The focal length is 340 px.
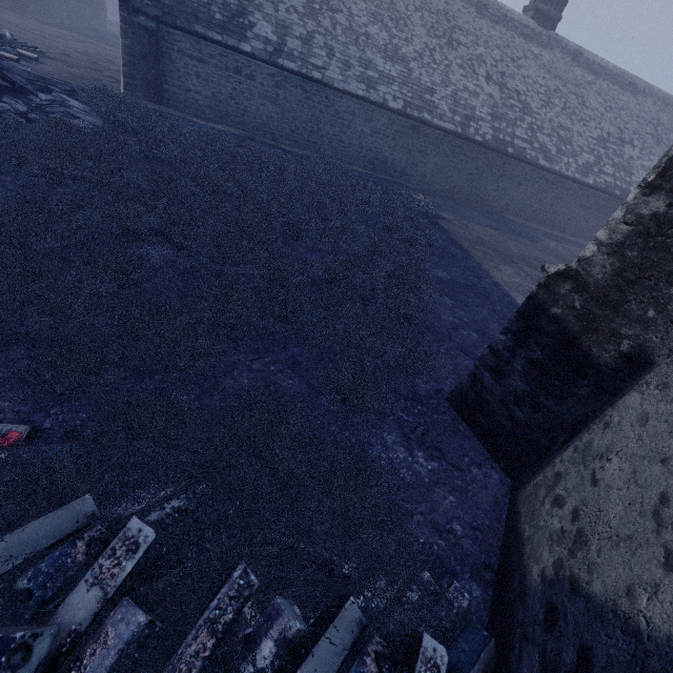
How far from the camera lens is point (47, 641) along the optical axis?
1609mm

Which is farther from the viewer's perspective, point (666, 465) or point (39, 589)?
point (666, 465)

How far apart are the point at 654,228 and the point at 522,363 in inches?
67.1

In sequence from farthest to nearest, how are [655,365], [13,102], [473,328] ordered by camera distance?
1. [13,102]
2. [473,328]
3. [655,365]

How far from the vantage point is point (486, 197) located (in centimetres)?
1914

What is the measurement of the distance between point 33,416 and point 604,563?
4.49 meters

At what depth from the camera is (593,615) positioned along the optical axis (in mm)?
1929

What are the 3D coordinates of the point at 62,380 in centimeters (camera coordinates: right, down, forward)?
(-250, 40, 307)

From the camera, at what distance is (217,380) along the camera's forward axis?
3.92m

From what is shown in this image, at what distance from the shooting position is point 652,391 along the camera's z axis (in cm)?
267

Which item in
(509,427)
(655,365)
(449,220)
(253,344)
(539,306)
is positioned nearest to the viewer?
(655,365)

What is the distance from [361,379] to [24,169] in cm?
755

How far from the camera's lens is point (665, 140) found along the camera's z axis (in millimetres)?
22141

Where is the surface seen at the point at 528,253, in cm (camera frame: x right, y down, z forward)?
(790, -340, 1385)

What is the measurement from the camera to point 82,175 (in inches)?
249

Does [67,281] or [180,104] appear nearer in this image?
[67,281]

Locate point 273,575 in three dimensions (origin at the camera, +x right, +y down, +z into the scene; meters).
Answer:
(-0.43, 1.65, 2.32)

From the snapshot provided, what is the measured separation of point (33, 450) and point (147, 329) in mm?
1603

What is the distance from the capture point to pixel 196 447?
2908mm

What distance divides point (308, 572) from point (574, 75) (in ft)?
95.6

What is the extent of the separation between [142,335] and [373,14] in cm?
2000

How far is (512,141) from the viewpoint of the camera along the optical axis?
17797 mm

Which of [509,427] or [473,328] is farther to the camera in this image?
[473,328]
